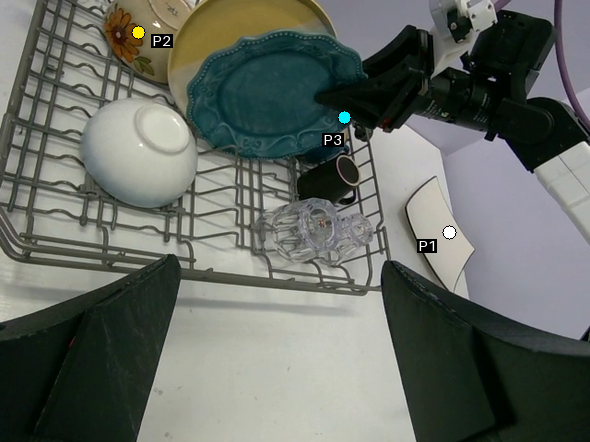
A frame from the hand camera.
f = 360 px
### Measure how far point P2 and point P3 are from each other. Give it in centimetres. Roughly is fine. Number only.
26

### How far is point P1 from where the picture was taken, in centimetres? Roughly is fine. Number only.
85

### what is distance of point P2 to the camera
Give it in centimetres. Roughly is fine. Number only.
40

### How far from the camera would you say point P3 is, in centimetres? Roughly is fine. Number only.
45

